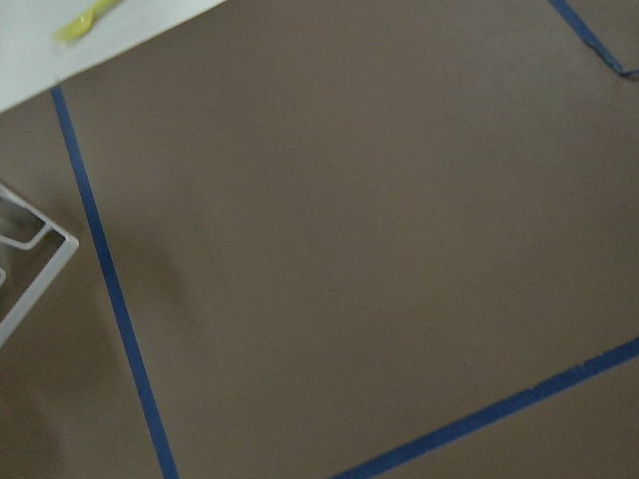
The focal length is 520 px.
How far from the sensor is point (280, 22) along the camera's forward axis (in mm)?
435

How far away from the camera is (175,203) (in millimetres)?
400

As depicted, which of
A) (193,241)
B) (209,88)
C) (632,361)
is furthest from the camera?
(209,88)

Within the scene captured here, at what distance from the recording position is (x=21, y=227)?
0.414 m

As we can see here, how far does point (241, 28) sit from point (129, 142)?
13.5 centimetres

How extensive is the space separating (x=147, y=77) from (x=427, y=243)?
277mm

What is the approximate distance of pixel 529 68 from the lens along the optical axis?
37.9 cm

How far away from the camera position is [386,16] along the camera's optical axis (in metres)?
0.417

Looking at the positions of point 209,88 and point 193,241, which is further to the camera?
point 209,88

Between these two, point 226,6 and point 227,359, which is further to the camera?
point 226,6

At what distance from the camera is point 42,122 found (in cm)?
44.9

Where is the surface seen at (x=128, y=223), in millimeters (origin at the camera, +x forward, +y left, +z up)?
(402, 147, 12)

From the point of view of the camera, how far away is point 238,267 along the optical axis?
37.4 cm

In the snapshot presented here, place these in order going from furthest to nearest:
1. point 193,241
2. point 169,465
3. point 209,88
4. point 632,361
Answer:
point 209,88, point 193,241, point 169,465, point 632,361

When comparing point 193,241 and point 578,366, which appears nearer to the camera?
point 578,366

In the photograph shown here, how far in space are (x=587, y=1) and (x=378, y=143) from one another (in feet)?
0.635

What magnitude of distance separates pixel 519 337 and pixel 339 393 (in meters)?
0.120

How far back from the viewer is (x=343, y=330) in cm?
34.6

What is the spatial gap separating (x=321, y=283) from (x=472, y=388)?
0.119m

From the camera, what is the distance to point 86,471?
0.351 meters

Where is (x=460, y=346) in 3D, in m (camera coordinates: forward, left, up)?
(0.329, -0.090, -0.068)

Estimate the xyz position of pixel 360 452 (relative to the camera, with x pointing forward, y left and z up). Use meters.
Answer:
(0.322, -0.026, -0.133)

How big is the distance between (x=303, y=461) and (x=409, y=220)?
173mm
